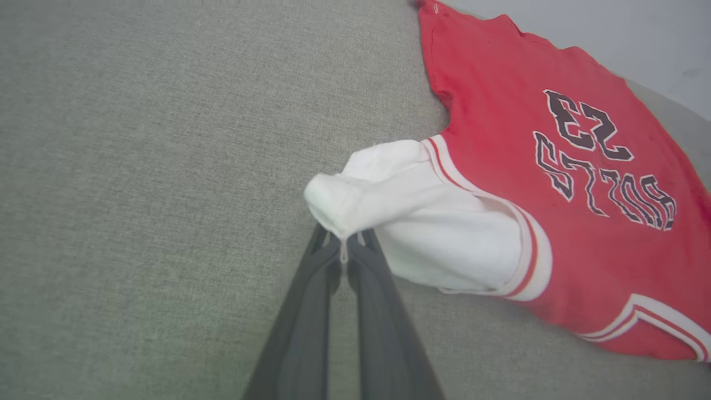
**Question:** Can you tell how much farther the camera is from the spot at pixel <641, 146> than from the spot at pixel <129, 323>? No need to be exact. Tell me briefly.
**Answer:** Depth difference is 0.17 meters.

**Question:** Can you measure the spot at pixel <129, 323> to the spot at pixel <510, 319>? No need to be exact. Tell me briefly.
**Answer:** It's about 0.21 meters.

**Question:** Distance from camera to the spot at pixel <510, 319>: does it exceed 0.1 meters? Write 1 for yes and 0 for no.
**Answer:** 1

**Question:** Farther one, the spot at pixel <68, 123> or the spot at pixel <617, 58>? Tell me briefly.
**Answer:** That's the spot at pixel <617, 58>.

